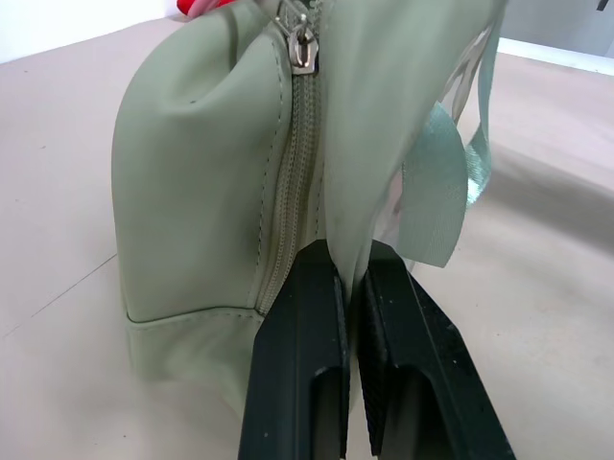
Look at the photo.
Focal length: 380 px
- Check: pixel (519, 264) nearer than 30 cm to camera? True or false?
- true
- Check: pixel (600, 249) nearer than 20 cm to camera? True or false?
- false
- Check: pixel (584, 172) nearer than 70 cm to camera? True or false?
- true
- Check: pixel (255, 56) nearer than 20 cm to camera? True or false?
- true
- Check: pixel (260, 356) nearer than 2.9 cm to camera? True or false?
- false
- Check: pixel (359, 156) nearer than 10 cm to camera? True or false?
- true
